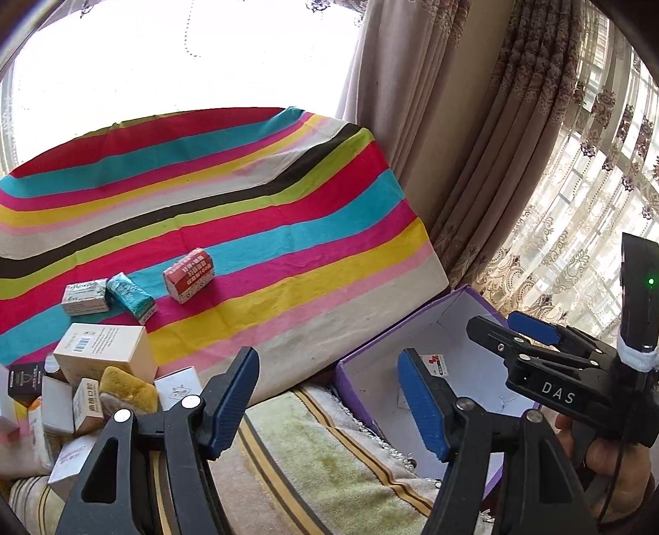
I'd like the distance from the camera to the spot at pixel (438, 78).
~51.1 cm

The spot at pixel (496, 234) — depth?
~84.9 cm

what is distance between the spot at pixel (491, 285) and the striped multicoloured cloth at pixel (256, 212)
~109.3 cm

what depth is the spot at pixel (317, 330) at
~28.6 cm

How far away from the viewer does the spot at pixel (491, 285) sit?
~104.1 cm

